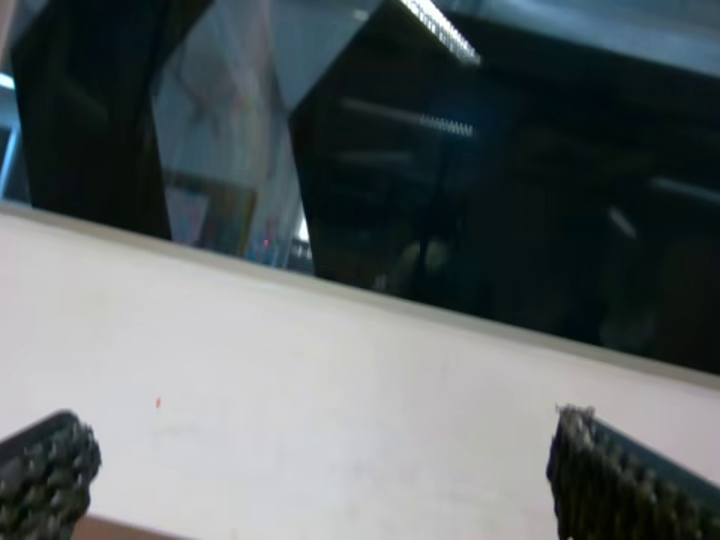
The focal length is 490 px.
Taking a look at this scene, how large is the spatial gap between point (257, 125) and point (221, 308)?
259 mm

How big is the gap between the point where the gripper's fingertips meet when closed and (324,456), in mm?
594

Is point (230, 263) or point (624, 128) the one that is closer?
point (230, 263)

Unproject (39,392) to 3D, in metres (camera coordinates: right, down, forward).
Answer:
(-0.432, 0.165, 0.623)

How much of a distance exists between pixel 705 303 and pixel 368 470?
20.40 inches

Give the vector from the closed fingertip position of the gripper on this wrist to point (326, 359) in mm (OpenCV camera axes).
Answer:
(-39, 85, 555)

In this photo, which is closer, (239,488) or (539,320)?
(239,488)

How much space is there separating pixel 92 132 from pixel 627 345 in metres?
0.804

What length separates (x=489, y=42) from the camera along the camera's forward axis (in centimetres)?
68.9

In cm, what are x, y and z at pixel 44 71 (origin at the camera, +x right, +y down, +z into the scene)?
(-44.7, -28.1, 65.5)

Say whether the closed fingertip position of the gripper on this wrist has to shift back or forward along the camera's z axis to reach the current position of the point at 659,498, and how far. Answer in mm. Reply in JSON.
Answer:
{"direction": "back", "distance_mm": 26}

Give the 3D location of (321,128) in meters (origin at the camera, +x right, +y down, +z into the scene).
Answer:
(-0.054, -0.198, 0.678)

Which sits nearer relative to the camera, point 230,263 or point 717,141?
point 230,263

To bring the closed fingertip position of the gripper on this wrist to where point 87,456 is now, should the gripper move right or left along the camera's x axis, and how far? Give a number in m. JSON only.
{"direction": "left", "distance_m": 0.046}

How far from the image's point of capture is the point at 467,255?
684 mm

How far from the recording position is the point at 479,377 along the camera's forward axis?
0.661 meters

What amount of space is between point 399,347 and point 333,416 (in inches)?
5.01

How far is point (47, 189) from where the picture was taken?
0.655 m

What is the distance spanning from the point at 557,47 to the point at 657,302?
0.380m

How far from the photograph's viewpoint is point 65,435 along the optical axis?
0.084m

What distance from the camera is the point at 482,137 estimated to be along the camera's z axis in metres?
0.688

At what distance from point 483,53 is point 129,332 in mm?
619

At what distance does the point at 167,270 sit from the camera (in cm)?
63.8

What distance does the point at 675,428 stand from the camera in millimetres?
679

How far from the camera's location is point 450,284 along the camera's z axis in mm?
682
